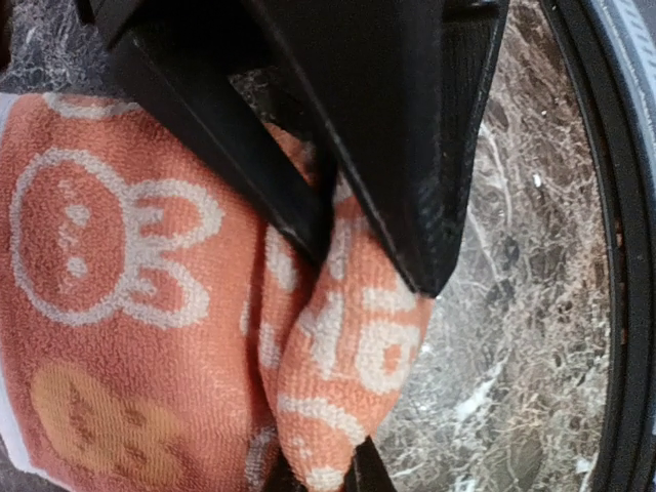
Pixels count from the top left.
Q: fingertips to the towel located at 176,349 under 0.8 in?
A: no
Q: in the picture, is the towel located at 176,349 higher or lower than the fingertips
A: higher
